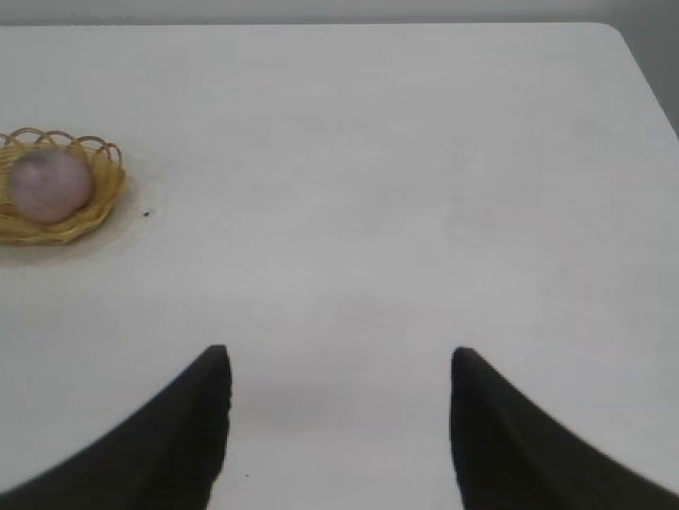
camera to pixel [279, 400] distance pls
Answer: 0.350 m from the camera.
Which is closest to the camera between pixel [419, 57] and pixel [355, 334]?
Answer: pixel [355, 334]
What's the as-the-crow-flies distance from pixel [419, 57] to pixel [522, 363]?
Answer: Around 0.376 m.
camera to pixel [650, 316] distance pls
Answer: About 0.386 m.
